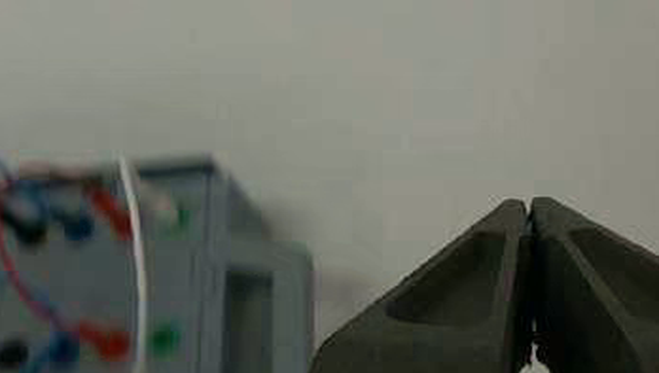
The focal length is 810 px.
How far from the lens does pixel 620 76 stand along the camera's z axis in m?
0.45

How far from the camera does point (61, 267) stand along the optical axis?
0.39m

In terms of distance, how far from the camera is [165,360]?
363 mm

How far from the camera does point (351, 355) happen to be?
0.281 ft

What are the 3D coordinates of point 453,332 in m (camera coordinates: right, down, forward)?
(0.014, 0.016, 0.089)

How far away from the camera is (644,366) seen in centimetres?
7.6

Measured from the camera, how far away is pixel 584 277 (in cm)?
9.9

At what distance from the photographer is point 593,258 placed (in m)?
0.11

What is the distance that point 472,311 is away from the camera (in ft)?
0.31

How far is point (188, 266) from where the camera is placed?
0.38 meters
